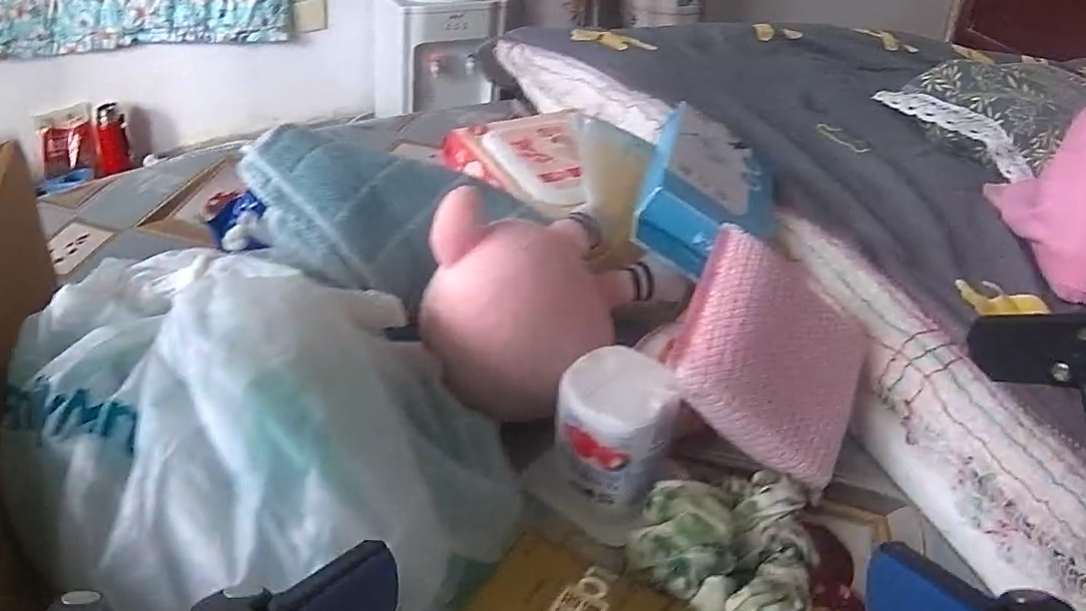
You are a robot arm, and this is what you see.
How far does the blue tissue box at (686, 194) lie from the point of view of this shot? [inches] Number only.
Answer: 14.1
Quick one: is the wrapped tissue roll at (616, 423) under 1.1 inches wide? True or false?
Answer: false
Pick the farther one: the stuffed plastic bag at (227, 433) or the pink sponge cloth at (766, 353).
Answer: pink sponge cloth
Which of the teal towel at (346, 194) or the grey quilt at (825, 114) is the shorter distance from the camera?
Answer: teal towel
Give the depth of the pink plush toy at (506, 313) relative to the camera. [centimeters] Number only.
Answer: 29.6
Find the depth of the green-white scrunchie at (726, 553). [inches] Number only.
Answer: 11.0
